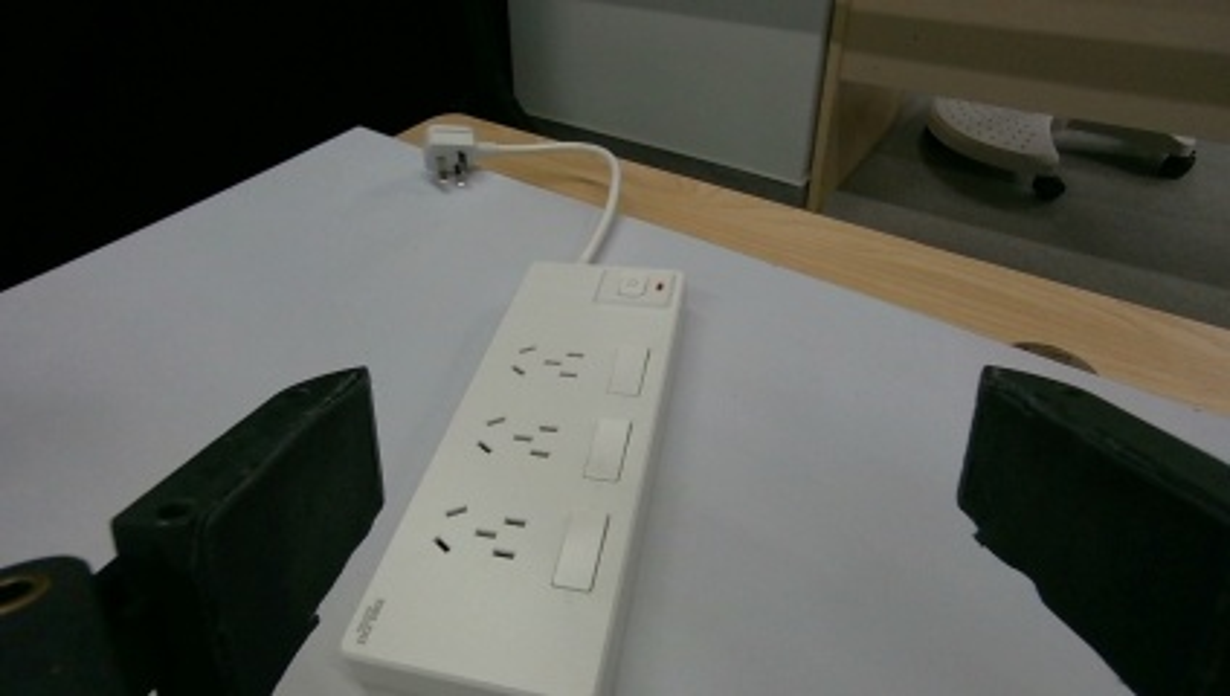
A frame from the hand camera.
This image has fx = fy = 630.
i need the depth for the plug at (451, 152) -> The range from the camera to the plug at (451, 152) is 46 centimeters.
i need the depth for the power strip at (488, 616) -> The range from the camera to the power strip at (488, 616) is 20 centimeters.
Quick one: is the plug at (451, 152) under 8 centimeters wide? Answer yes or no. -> Yes
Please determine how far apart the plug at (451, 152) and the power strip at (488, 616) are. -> The estimated distance from the power strip at (488, 616) to the plug at (451, 152) is 35 centimeters.
